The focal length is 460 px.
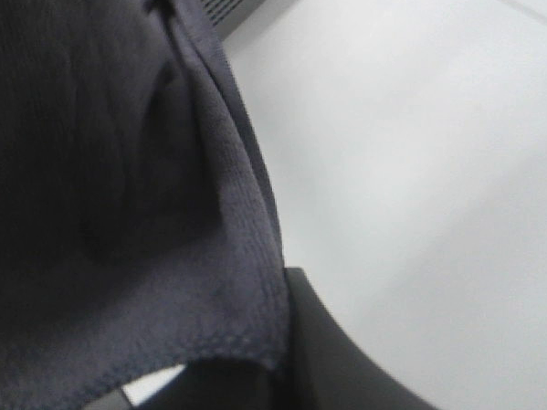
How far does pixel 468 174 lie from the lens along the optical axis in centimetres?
44.9

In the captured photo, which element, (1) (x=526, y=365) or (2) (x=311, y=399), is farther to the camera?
(1) (x=526, y=365)

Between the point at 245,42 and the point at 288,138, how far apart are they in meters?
0.142

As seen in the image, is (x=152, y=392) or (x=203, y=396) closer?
(x=203, y=396)

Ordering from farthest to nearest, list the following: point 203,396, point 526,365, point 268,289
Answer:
1. point 526,365
2. point 268,289
3. point 203,396

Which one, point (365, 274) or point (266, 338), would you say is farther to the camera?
point (365, 274)

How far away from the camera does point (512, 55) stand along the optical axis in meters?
0.473

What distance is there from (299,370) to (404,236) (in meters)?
0.388

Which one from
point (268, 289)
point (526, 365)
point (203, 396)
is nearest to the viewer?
point (203, 396)

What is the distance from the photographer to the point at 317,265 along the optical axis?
1.486ft

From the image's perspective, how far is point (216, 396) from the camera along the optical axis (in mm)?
66

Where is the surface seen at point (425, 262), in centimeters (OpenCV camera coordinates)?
(14.3, 5.4, 43.4)

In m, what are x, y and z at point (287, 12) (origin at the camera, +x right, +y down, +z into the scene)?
(0.017, -0.233, 0.545)

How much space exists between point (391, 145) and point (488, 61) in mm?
136

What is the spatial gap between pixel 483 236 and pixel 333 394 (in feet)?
1.340

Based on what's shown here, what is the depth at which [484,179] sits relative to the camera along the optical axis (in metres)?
0.444

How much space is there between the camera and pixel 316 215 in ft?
1.534

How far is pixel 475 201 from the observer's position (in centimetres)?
44.0

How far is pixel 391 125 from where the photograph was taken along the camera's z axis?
0.478 m

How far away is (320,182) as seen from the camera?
477 mm

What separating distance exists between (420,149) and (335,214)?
109 millimetres

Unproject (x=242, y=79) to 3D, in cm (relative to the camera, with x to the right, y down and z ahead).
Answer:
(-3.7, -14.7, 53.2)

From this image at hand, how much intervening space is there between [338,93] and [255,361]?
0.456m
